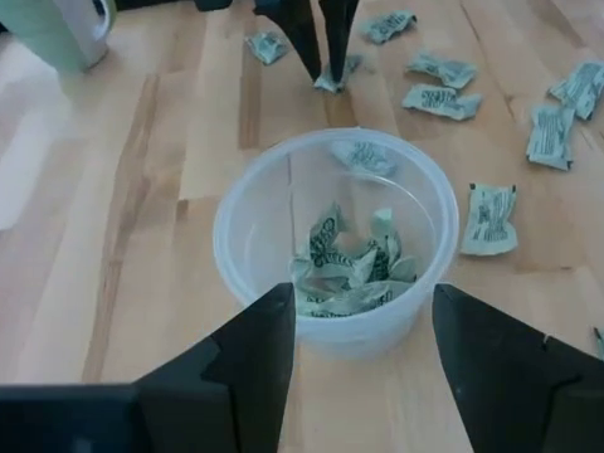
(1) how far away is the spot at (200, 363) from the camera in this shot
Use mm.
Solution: approx. 65 mm
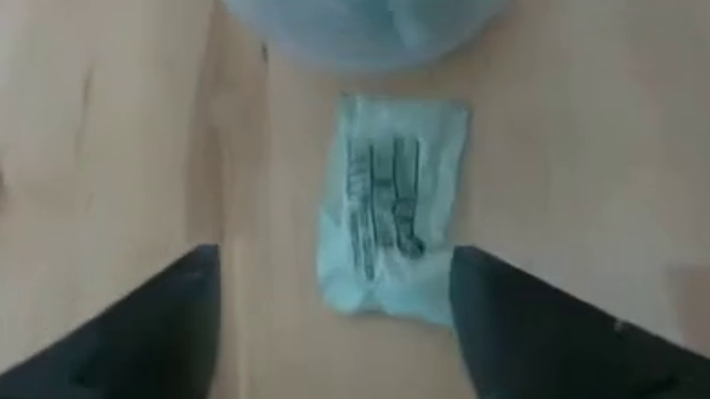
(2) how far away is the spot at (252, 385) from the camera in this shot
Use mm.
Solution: approx. 137 mm
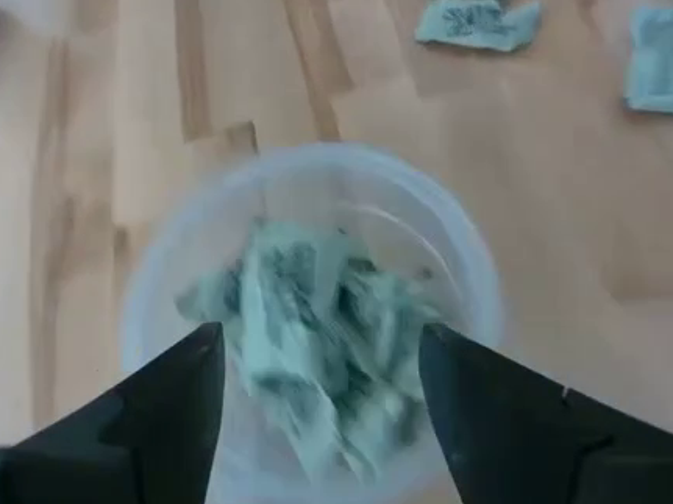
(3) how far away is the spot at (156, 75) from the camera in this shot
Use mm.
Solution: approx. 310 mm
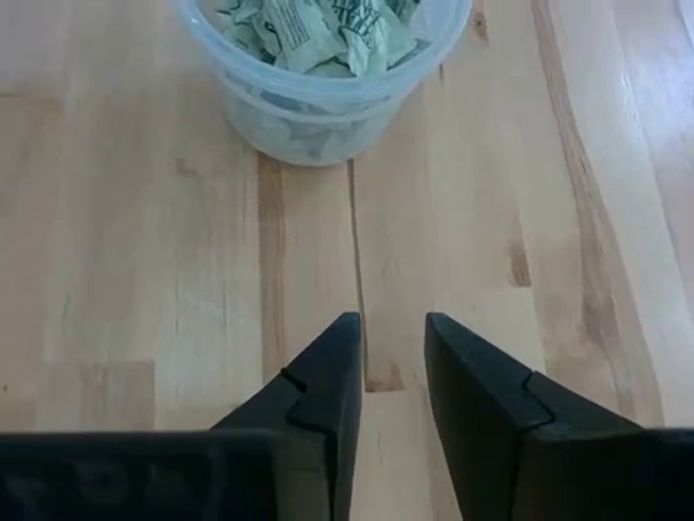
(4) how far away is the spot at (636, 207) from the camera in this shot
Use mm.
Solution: approx. 252 mm
